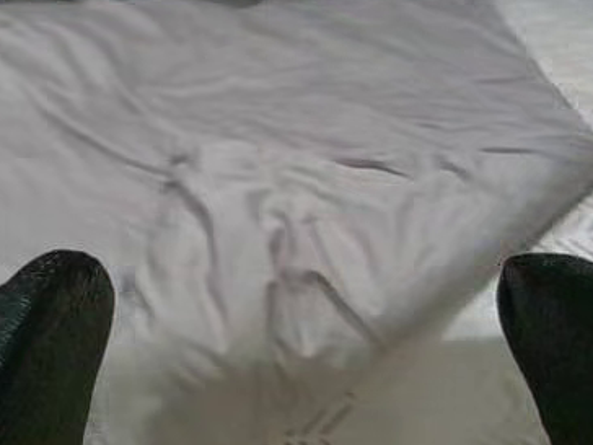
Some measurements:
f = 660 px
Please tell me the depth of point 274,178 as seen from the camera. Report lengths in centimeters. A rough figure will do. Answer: 62 cm
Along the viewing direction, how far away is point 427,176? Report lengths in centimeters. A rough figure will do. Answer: 63 cm
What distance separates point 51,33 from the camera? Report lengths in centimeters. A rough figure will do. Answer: 110 cm
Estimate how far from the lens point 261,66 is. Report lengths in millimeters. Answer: 975 mm
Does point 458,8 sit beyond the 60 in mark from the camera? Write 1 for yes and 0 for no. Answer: 0
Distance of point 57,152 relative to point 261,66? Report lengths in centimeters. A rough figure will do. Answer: 34 cm
